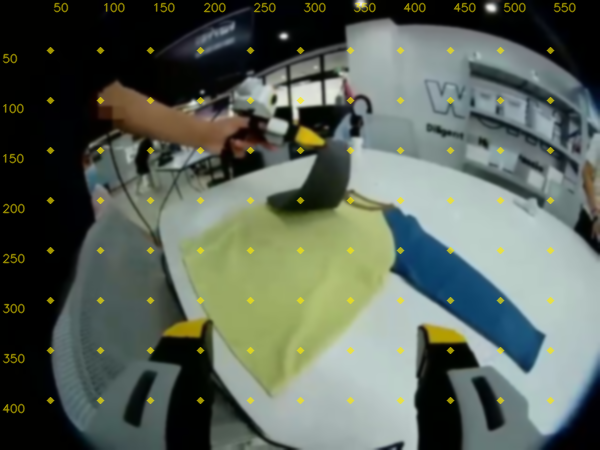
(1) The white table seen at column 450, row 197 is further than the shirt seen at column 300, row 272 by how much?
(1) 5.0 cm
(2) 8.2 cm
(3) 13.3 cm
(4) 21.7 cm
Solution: 4
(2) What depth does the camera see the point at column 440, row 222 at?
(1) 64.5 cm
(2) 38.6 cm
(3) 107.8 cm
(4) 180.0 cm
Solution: 2
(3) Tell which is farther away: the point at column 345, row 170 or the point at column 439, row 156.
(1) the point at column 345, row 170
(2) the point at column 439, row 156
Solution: 2
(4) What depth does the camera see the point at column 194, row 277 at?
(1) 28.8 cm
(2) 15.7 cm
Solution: 1
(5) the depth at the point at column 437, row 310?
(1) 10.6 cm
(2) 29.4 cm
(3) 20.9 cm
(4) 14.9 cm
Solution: 3
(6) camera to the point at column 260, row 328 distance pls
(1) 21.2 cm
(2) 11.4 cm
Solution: 1
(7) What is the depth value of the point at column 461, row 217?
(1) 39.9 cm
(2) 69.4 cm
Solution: 1
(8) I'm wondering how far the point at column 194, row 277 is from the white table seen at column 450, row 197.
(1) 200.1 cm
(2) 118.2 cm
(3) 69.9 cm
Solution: 3
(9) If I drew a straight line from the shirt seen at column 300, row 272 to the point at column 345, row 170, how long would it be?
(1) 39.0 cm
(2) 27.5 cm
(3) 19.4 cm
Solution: 3
